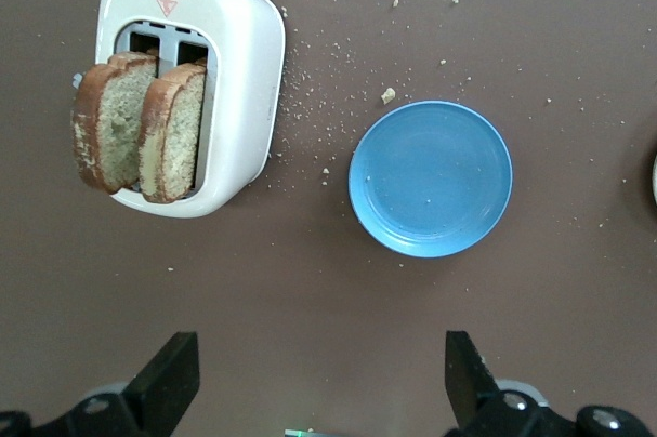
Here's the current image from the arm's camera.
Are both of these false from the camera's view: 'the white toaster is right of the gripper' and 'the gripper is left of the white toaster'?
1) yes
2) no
1
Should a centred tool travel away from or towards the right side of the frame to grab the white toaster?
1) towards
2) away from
2
